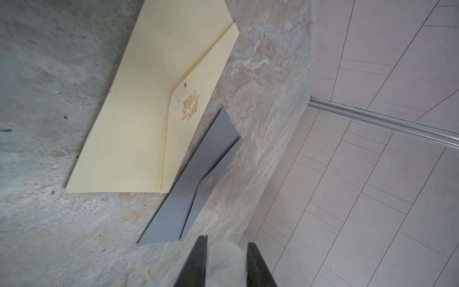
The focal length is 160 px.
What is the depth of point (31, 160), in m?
0.109
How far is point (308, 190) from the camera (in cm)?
68.4
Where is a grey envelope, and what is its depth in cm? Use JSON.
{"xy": [165, 229], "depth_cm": 25.4}
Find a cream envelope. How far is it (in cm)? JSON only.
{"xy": [184, 36], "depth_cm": 15.4}
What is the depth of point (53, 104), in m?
0.107
